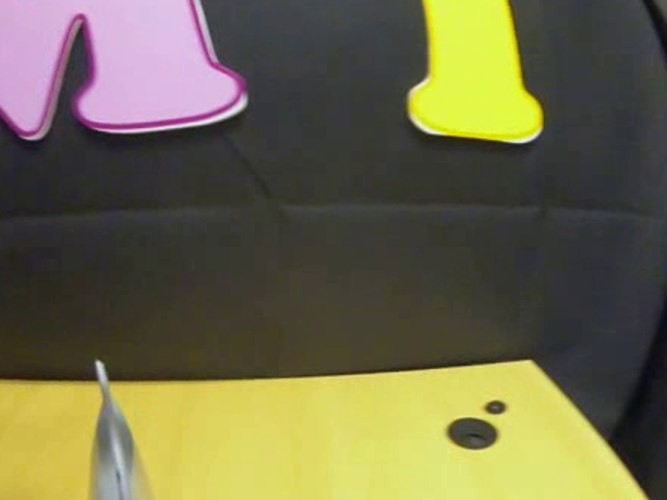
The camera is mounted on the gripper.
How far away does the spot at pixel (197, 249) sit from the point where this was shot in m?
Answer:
Around 0.456 m
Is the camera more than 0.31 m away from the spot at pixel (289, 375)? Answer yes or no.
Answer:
Yes
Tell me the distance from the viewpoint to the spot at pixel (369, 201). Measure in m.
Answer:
Around 0.473 m
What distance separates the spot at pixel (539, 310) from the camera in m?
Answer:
Around 0.579 m
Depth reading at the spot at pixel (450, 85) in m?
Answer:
Around 0.445 m
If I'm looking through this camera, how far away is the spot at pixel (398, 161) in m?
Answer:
Around 0.462 m
